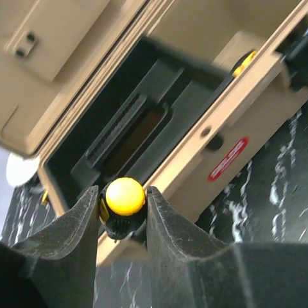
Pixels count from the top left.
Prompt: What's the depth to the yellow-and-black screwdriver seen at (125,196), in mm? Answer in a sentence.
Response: It's roughly 120 mm from the lens.

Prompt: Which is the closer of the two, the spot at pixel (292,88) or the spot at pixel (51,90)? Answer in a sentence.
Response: It looks like the spot at pixel (292,88) is nearer.

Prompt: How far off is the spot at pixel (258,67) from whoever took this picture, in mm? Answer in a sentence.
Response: It's roughly 296 mm from the lens.

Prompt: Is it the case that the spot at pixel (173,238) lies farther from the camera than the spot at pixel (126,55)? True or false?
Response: false

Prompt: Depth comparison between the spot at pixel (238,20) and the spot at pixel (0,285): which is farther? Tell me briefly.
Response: The spot at pixel (238,20), by depth.

